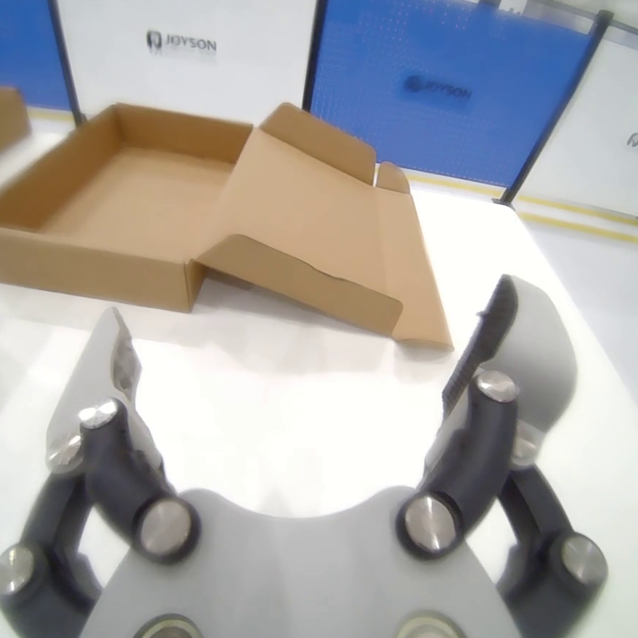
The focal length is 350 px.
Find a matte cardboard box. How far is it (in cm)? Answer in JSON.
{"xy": [146, 199], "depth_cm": 45.6}
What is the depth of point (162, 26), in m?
1.917
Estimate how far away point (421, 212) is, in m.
0.544
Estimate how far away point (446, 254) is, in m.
0.475
